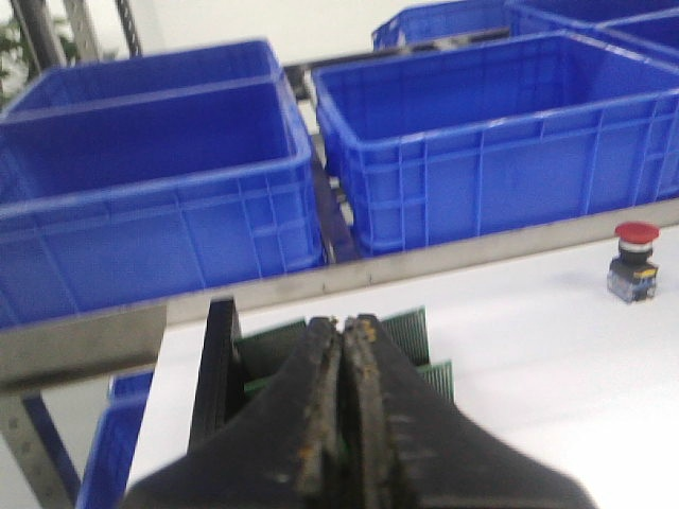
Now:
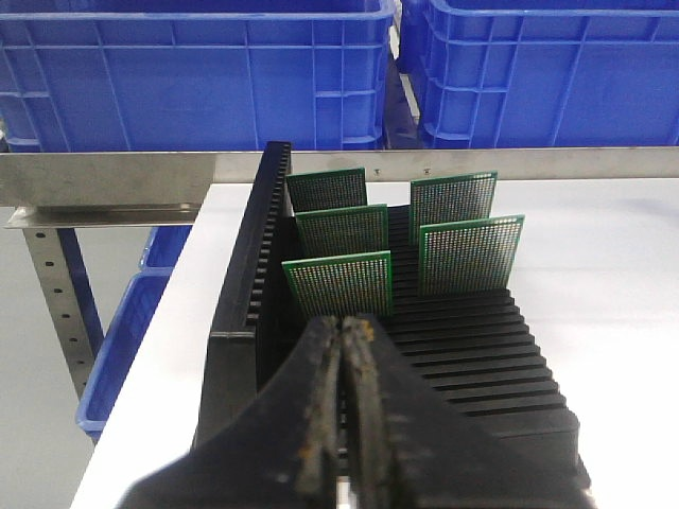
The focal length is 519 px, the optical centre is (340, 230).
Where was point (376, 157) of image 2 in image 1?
[320, 275]
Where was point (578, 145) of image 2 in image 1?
[502, 230]
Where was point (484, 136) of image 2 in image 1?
[416, 236]
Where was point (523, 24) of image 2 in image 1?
[427, 144]
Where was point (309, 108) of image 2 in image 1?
[248, 245]
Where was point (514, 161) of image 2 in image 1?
[447, 255]
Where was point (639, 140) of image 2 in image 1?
[554, 216]
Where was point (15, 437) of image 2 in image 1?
out of view
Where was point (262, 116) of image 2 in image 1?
[205, 259]
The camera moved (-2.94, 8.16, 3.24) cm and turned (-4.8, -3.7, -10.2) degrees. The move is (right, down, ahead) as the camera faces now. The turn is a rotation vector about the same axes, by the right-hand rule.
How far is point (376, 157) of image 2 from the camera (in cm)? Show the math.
Match in image 1: (320, 275)
Lens distortion: small
Corrected for the turn = (320, 275) rotated by (4.8, 3.7, 10.2) degrees = (350, 230)
Shift in y = 230 − 157 = 73 px
Pixels from centre = 230 − 230 = 0 px
Depth = (focal length × move down − pixels from centre × move ahead) / shift = (519 × 8.16 − 0 × 3.24) / 73 = (4235.04 − 0) / 73 = 4235.04 / 73 = 58.0 cm
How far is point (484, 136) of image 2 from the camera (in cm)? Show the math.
Match in image 1: (416, 236)
Lens distortion: small
Corrected for the turn = (416, 236) rotated by (4.8, 3.7, 10.2) degrees = (452, 209)
Shift in y = 209 − 136 = 73 px
Pixels from centre = 209 − 230 = -21 px
Depth = (focal length × move down − pixels from centre × move ahead) / shift = (519 × 8.16 − (-21) × 3.24) / 73 = (4235.04 − (-68.04)) / 73 = 4303.08 / 73 = 58.9 cm
